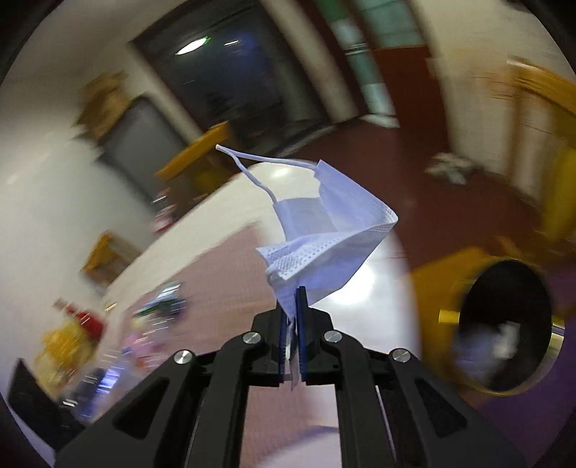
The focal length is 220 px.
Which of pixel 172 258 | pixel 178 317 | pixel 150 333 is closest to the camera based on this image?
pixel 150 333

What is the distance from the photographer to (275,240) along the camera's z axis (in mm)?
417

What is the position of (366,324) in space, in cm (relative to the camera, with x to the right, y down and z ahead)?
(8.8, 10.2, 23.5)

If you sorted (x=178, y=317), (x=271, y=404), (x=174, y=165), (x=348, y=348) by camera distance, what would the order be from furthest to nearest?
(x=174, y=165)
(x=178, y=317)
(x=271, y=404)
(x=348, y=348)

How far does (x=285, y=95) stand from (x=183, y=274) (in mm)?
2671

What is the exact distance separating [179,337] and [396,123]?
7.707ft

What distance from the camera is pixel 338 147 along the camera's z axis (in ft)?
7.275

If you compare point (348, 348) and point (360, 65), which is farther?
point (360, 65)

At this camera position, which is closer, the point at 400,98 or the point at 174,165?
the point at 174,165

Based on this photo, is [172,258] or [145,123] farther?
[145,123]

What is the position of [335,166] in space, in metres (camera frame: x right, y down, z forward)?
(0.415, -0.683, 2.004)

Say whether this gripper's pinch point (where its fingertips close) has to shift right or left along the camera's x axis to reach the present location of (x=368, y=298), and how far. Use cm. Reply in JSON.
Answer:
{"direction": "right", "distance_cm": 9.4}

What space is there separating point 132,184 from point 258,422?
2.291m

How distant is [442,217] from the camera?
1092 millimetres

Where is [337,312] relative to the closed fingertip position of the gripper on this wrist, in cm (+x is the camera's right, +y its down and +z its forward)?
(5.6, 5.8, 13.6)

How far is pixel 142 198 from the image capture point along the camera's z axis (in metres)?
1.789

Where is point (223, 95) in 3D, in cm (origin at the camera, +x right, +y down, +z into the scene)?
(-81.4, -168.5, 213.9)

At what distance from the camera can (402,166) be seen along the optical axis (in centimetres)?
154.2

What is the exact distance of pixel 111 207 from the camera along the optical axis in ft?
4.390

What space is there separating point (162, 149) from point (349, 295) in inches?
76.19

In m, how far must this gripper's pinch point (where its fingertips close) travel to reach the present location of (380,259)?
0.194

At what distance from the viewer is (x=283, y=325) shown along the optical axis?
3.61 inches

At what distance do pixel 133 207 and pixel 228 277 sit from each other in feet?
5.935

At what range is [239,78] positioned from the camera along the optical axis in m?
2.071

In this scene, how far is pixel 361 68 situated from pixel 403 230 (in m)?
2.239

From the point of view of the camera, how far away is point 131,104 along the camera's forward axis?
1.207 metres

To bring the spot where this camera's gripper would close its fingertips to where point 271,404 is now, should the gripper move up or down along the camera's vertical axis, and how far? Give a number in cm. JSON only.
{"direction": "down", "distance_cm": 16.9}
